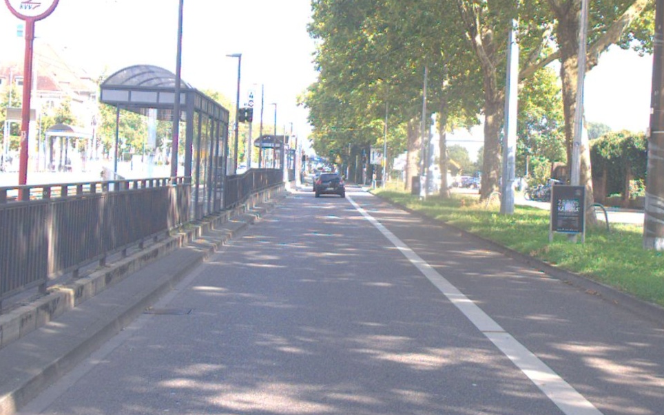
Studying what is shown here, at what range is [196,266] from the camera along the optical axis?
56.3ft

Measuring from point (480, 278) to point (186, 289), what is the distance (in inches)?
182

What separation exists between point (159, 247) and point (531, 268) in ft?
20.0

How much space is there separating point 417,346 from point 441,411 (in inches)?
102

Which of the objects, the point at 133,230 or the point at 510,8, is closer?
the point at 133,230

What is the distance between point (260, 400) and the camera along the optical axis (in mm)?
7601

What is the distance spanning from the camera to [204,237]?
22741 mm

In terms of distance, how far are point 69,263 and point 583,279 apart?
7.65 meters

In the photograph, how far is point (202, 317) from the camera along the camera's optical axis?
1195cm

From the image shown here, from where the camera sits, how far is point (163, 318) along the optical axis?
1187 centimetres

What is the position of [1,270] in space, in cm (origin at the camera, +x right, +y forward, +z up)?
(-254, 853, -47)

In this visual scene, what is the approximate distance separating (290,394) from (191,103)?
14.3 m

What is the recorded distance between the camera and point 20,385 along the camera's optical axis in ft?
24.0

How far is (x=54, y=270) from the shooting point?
34.1ft

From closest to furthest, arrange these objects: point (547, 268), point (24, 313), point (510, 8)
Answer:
1. point (24, 313)
2. point (547, 268)
3. point (510, 8)

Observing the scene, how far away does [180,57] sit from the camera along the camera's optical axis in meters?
20.6

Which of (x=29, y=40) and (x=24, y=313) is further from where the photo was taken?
(x=29, y=40)

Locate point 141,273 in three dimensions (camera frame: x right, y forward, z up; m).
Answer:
(-2.51, 14.65, -0.83)

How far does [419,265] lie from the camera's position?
18.5 meters

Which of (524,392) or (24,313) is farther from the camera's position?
(24,313)

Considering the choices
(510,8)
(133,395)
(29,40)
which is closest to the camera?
(133,395)

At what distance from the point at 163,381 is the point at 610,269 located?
369 inches

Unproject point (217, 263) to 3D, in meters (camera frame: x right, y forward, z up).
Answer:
(-1.92, 18.60, -0.89)
